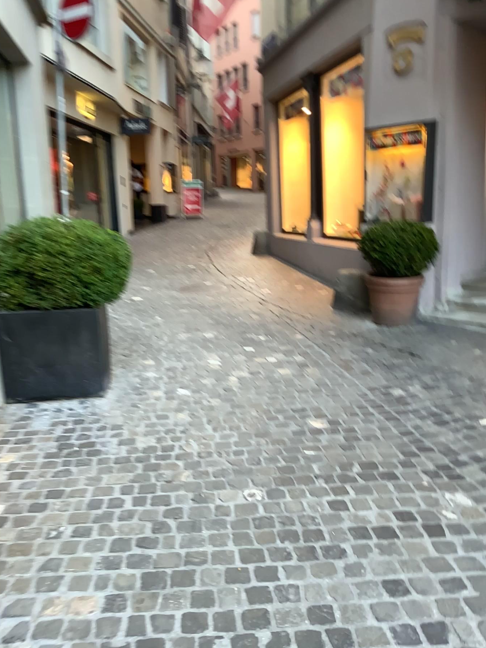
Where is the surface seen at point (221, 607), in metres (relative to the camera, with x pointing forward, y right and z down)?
(1.85, -0.07, 0.92)

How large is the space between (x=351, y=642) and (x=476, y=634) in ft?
1.26

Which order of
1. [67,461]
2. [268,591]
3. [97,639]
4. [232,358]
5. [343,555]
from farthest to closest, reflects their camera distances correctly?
[232,358] → [67,461] → [343,555] → [268,591] → [97,639]

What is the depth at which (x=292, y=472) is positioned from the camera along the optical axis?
2768 millimetres

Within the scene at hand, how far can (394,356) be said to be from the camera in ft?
14.5

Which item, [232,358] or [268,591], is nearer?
[268,591]

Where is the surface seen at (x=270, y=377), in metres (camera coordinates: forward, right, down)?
(4.02, 0.19, 0.38)

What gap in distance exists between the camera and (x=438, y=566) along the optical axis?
80.9 inches

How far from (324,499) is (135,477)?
88 cm

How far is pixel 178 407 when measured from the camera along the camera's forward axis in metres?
3.56

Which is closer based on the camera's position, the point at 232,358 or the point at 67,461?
the point at 67,461

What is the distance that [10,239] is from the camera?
3.63 meters

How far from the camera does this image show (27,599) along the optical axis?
189 cm

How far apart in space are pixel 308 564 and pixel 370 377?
208 centimetres

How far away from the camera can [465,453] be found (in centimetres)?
292

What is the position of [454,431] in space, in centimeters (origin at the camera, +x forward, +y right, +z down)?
(320, 118, 60)

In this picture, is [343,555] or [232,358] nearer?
[343,555]

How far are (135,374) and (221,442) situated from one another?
47.0 inches

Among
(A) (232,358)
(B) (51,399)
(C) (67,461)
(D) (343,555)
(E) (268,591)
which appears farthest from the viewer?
(A) (232,358)

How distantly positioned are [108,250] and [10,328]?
2.58 feet

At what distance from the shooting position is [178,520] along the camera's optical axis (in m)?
2.35

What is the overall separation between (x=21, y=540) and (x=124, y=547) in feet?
1.33

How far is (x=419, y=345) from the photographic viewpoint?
4.65 meters
